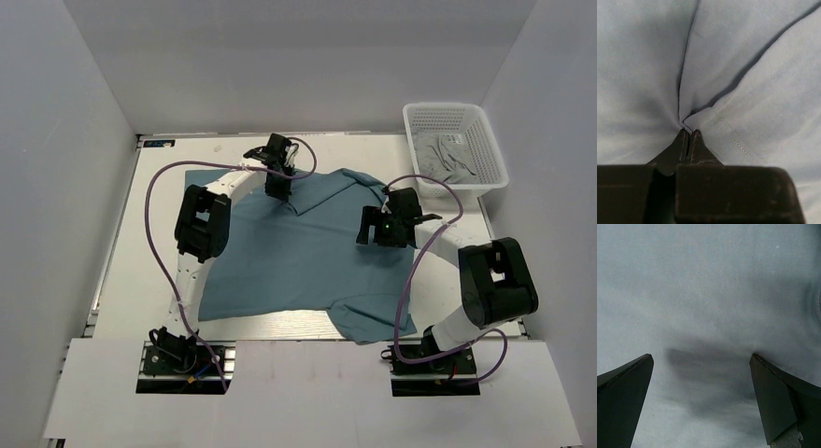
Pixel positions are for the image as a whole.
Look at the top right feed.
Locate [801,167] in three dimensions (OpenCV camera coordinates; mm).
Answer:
(97, 58, 196)

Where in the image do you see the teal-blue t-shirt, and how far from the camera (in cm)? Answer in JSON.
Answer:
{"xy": [622, 70], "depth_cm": 11.7}

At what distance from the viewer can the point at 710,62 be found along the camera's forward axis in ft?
0.412

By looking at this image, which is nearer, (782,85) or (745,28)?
(745,28)

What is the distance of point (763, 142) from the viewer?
0.171 m

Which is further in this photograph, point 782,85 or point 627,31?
point 782,85

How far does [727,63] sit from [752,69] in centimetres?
2.2

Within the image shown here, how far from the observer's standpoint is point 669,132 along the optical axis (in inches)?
5.68

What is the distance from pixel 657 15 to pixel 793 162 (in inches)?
7.10

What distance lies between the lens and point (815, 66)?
0.491 ft

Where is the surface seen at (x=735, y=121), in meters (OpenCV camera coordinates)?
(0.022, 0.008, 0.156)

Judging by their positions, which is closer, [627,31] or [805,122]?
[627,31]

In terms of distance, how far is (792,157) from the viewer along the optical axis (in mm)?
186

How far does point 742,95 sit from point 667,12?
0.262 ft

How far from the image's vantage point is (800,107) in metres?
0.162

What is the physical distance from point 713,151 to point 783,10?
0.120 m

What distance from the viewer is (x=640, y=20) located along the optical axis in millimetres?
108

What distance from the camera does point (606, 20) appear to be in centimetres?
10.4
